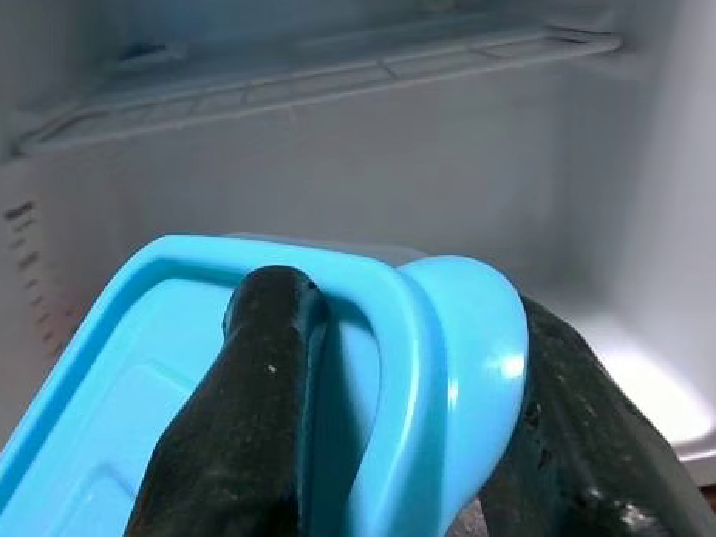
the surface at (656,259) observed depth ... 13.8 in.
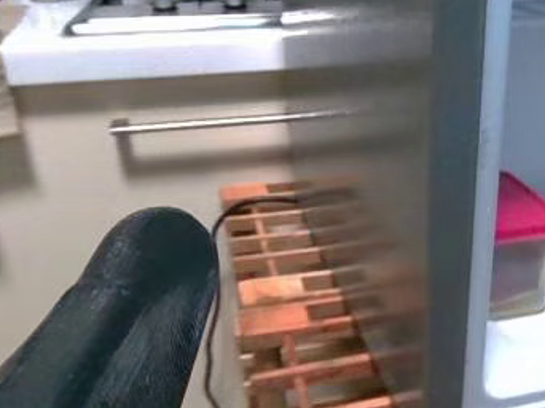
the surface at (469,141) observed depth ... 11.2 in.
